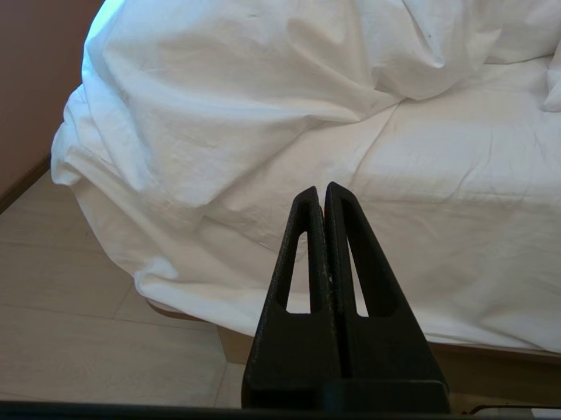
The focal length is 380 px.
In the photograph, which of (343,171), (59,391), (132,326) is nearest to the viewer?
(343,171)

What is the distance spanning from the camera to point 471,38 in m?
0.40

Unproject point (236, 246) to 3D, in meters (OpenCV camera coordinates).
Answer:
(-0.056, 0.047, 0.492)

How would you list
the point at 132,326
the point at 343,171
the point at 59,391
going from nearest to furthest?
the point at 343,171, the point at 59,391, the point at 132,326

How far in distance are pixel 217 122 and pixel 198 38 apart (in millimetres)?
86

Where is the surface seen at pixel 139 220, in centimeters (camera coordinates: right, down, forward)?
(-17.5, 1.4, 47.9)

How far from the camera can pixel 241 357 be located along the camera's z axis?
775 millimetres

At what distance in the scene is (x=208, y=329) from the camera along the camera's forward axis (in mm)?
872

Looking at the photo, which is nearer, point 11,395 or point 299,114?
point 299,114

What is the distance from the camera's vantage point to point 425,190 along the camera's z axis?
395 millimetres

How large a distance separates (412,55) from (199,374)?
2.357 ft

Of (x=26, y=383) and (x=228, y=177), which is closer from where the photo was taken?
(x=228, y=177)

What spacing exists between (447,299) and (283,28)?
0.37m

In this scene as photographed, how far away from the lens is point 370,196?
40.8 centimetres

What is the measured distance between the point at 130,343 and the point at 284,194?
64.4 cm

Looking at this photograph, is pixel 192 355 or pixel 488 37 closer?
pixel 488 37

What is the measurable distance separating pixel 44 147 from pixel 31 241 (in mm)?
434

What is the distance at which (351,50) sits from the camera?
0.38m

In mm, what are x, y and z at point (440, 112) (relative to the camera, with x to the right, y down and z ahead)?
(178, -108, 423)

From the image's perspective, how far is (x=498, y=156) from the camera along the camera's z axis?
0.39m

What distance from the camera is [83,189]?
0.51 meters

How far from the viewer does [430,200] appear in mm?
399

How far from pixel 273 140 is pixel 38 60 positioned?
4.403 ft
